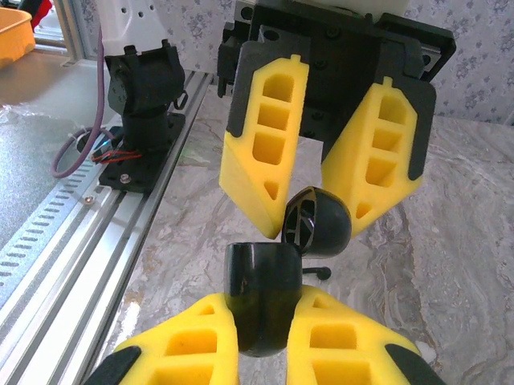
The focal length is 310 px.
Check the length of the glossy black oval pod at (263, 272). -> ~3.0cm.
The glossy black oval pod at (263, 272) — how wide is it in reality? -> ~1.9cm.
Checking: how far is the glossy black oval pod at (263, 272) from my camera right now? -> ~8.1cm.
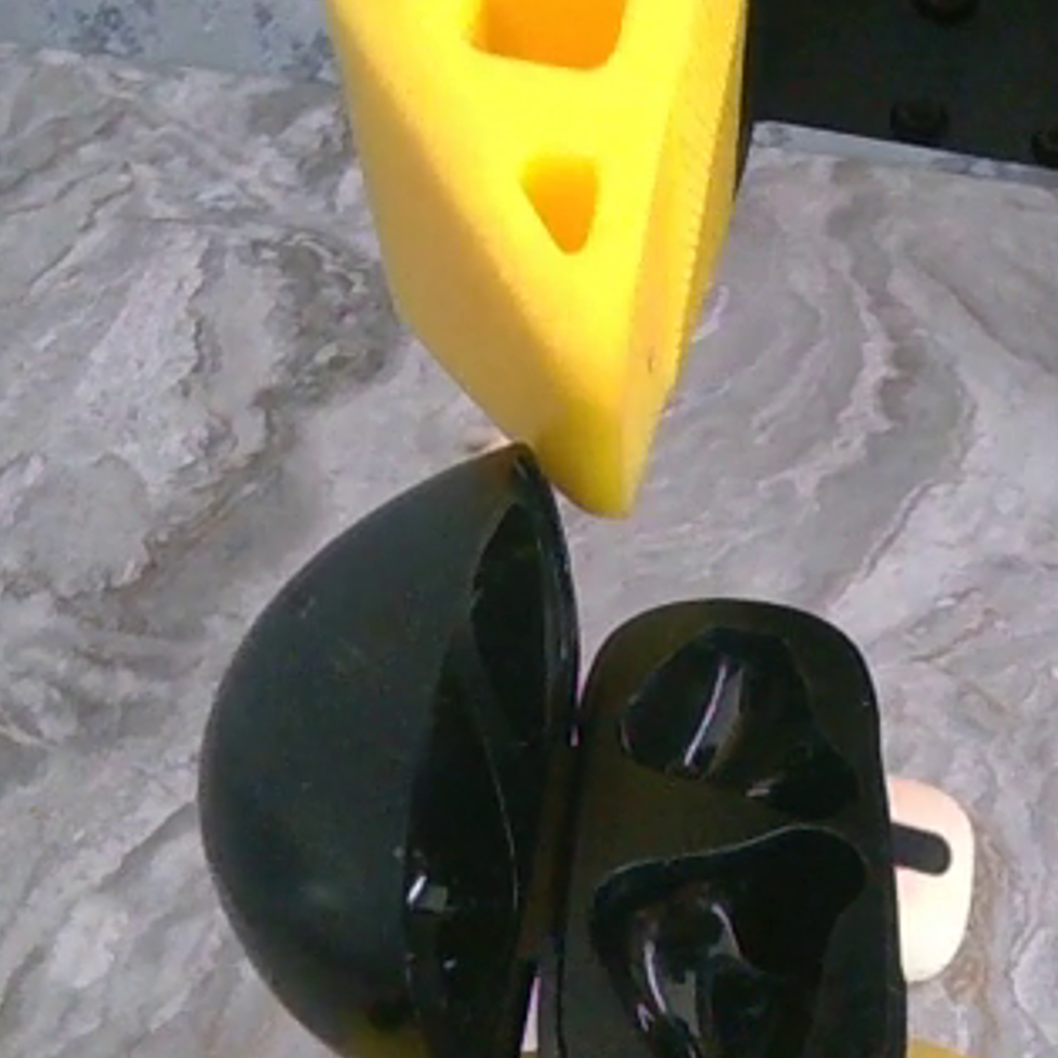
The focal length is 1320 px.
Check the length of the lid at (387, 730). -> ~3.3cm.
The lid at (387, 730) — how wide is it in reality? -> ~2.1cm.
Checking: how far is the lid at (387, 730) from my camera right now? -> ~6.7cm.
